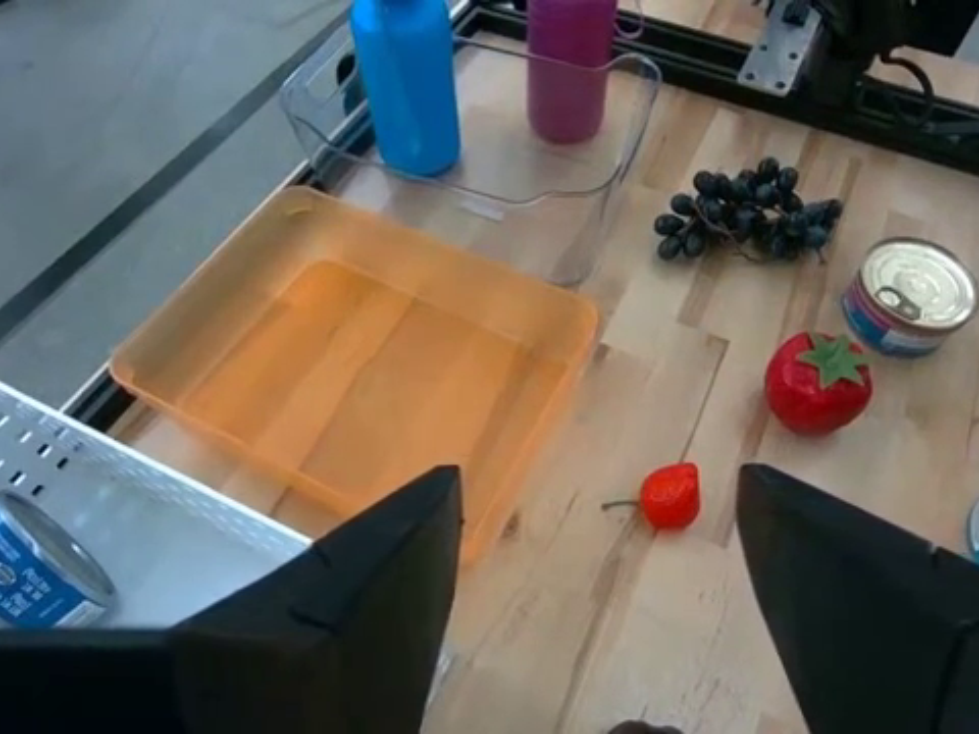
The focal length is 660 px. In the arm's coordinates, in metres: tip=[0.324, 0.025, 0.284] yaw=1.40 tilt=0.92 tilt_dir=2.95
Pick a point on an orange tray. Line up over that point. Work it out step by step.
Orange tray: at (368, 357)
Where the gripper would land: (549, 703)
Gap right in the image ≈ -0.131 m
Gap up in the image ≈ 0.227 m
Image right, in the arm's axes = (cos(yaw), sin(yaw)) = (cos(1.40), sin(1.40)) = (0.170, 0.985)
Image up, in the arm's axes = (-sin(yaw), cos(yaw)) = (-0.985, 0.170)
Move = gap right · image right + gap up · image up = -0.131 · (0.170, 0.985) + 0.227 · (-0.985, 0.170) = (-0.246, -0.090) m
Goal = tip + move = (0.324, 0.025) + (-0.246, -0.090) = (0.078, -0.065) m
Distance to move = √((-0.246)² + (-0.090)²) = 0.262 m
Lined up before moving (within 0.02 m)? 0.262 ≥ 0.02, so no
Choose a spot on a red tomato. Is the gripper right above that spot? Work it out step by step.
Red tomato: at (816, 374)
Where the gripper would land: (549, 703)
Gap right in the image ≈ 0.166 m
Gap up in the image ≈ 0.180 m
Image right, in the arm's axes = (cos(yaw), sin(yaw)) = (cos(1.40), sin(1.40)) = (0.170, 0.985)
Image up, in the arm's axes = (-sin(yaw), cos(yaw)) = (-0.985, 0.170)
Move = gap right · image right + gap up · image up = 0.166 · (0.170, 0.985) + 0.180 · (-0.985, 0.170) = (-0.149, 0.194) m
Goal = tip + move = (0.324, 0.025) + (-0.149, 0.194) = (0.175, 0.219) m
Distance to move = √((-0.149)² + 0.194²) = 0.245 m
Lined up (within 0.02 m)? 0.245 ≥ 0.02, so no
